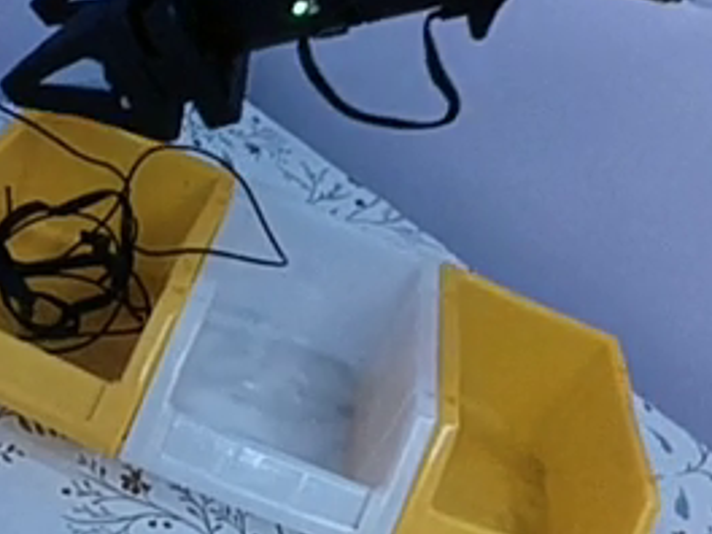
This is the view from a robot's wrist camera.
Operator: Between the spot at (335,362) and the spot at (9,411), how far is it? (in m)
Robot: Around 0.195 meters, point to point.
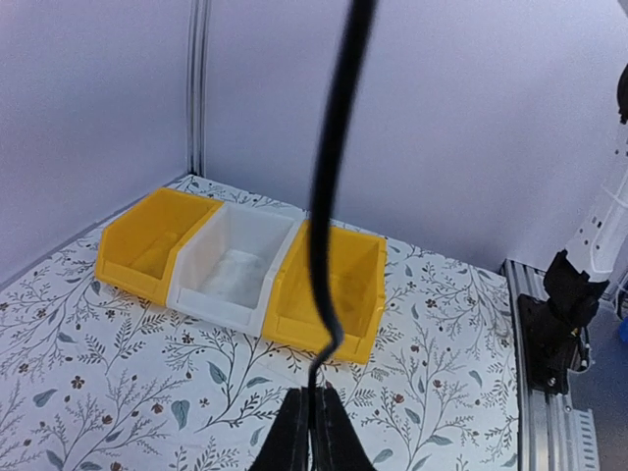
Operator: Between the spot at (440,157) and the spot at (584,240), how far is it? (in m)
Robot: Around 0.313 meters, point to point.
